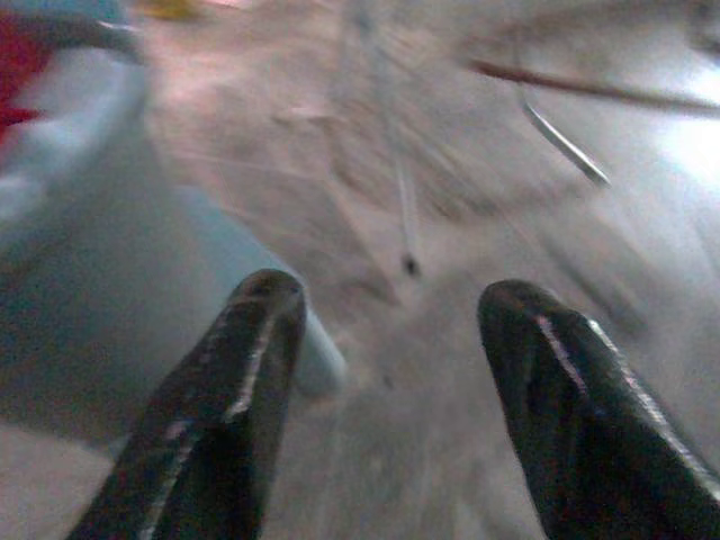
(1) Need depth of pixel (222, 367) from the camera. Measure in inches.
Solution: 2.5 in from the camera.
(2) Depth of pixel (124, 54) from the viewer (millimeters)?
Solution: 292 mm.
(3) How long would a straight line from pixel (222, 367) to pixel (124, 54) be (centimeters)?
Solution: Estimated: 30.7 cm.
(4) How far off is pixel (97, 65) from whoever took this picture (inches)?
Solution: Close to 11.0 in.
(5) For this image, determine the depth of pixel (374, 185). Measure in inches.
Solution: 41.6 in or so.
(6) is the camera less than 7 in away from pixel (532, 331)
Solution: yes
